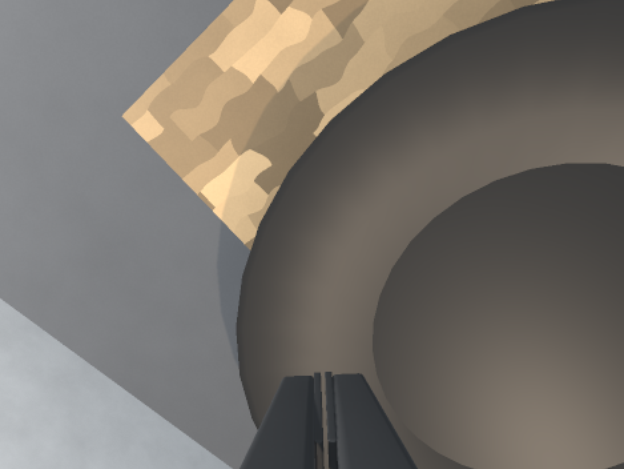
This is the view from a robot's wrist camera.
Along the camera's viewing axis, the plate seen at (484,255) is 197mm out.
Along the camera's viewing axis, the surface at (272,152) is 194mm out.
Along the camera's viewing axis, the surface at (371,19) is 175mm out.
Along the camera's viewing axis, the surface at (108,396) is 674mm out.
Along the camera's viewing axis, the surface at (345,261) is 197mm out.
